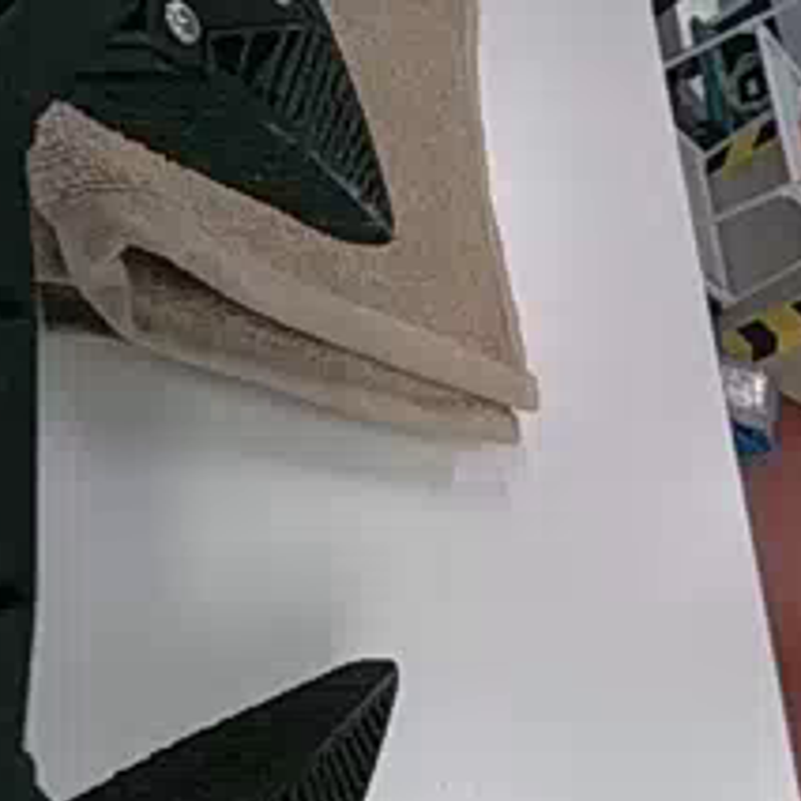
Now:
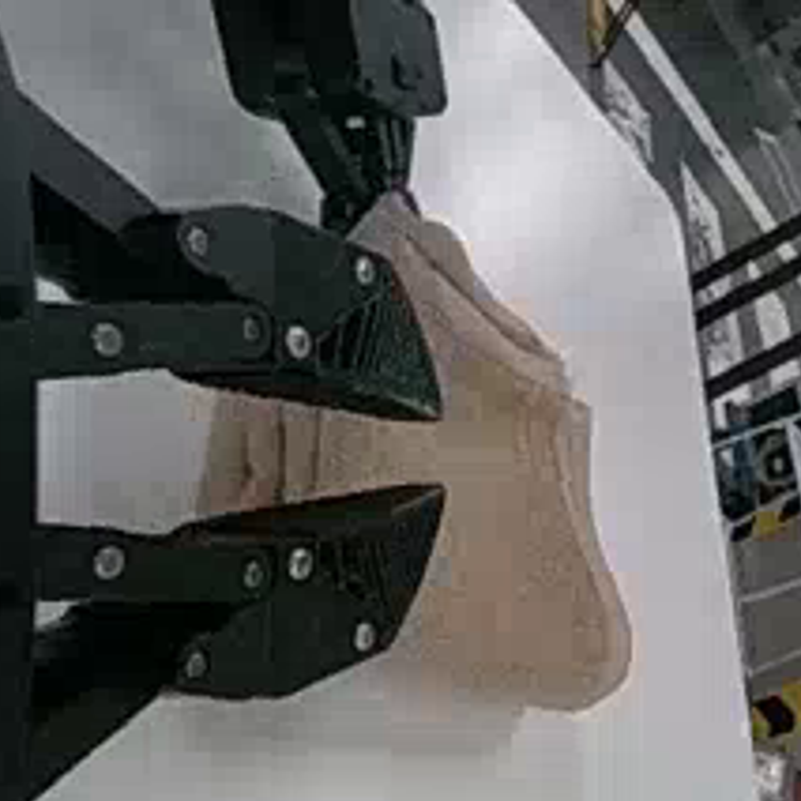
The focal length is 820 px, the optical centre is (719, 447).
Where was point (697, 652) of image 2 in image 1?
[616, 71]
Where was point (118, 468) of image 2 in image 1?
out of view
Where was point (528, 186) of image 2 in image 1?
out of view
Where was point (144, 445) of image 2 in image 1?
out of view
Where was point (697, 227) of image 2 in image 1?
out of view
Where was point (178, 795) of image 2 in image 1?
out of view
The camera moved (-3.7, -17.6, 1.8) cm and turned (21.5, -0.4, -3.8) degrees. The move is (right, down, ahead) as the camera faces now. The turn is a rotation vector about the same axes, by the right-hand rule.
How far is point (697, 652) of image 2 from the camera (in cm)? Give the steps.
Match in image 1: (616, 71)
Lens distortion: small
With the camera's turn undone = (616, 71) rotated by (-21.5, 0.4, 3.8) degrees = (644, 397)
Parallax in y = 397 - 652 = -255 px
Pixels from centre = 397 - 447 = -50 px
Depth = (focal length * move down - pixels from centre * move ahead) / parallax = (820 * (-17.6) - (-50) * 1.8) / (-255) = (-14432 - (-90)) / (-255) = -14342 / (-255) = 56.2 cm
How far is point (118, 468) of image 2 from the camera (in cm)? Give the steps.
Match in image 1: out of view, so can't triangulate
Depth ≈ 26.3 cm
